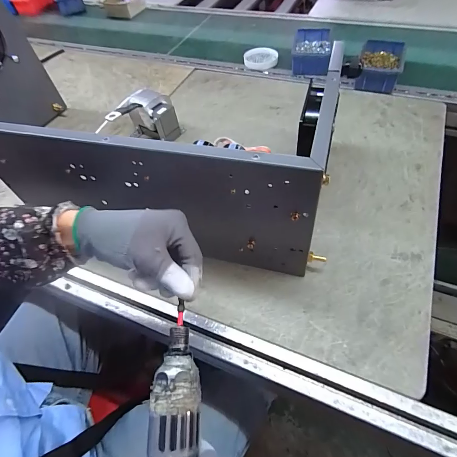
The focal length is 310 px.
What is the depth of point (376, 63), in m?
0.68
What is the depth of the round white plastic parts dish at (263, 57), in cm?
81.0
